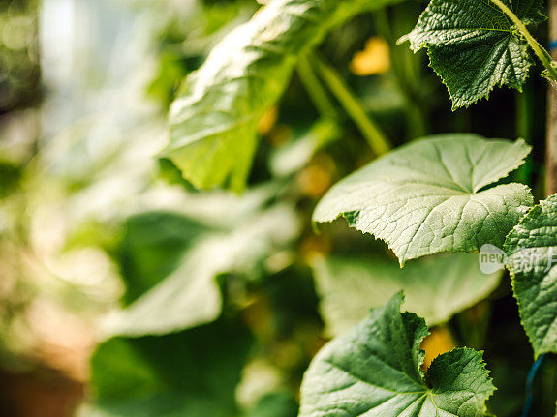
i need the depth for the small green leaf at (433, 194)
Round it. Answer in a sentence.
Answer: I'd say 43 cm.
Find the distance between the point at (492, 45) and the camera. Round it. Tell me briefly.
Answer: 41 cm or so.
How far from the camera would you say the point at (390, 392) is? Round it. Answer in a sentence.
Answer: I'd estimate 45 cm.
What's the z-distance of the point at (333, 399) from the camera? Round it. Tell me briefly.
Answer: 46 cm from the camera.
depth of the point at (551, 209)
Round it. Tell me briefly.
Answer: Approximately 38 cm.
